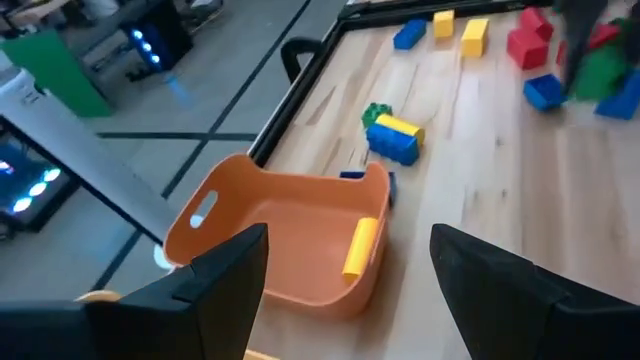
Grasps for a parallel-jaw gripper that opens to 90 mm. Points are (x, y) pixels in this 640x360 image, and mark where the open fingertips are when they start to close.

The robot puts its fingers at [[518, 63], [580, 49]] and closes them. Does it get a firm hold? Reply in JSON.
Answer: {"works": false, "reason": "blocked"}

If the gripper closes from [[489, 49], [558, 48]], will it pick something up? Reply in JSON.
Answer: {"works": true}

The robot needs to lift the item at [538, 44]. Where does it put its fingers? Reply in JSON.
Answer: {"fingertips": [[504, 43], [544, 66]]}

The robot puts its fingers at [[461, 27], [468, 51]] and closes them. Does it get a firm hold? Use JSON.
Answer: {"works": false, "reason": "finger_hits_object"}

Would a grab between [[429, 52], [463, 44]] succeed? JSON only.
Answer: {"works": false, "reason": "finger_hits_object"}

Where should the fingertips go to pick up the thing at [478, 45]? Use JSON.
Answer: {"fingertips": [[458, 43], [493, 42]]}

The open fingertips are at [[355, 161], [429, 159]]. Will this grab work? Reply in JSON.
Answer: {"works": false, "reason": "slips"}

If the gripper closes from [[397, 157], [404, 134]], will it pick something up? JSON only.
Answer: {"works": false, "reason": "too_narrow"}

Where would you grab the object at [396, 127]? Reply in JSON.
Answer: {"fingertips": [[358, 151], [430, 149]]}

